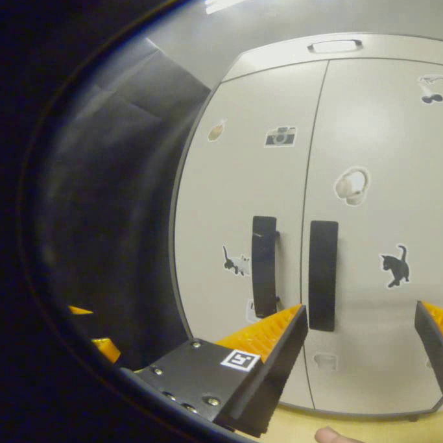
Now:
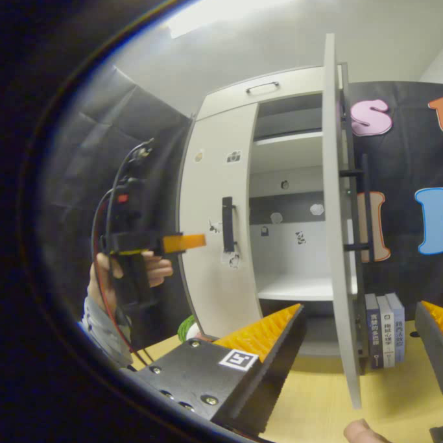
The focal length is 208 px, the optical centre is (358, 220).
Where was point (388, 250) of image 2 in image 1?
out of view
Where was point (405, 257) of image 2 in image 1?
out of view
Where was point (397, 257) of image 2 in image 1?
out of view
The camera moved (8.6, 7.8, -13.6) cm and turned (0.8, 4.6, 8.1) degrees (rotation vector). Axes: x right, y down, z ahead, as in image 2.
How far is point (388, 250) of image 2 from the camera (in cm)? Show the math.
Same point in image 1: out of view, so can't triangulate
Depth by eye: about 81.6 cm
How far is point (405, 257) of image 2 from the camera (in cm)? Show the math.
Same point in image 1: out of view, so can't triangulate
Depth by eye: about 82.2 cm
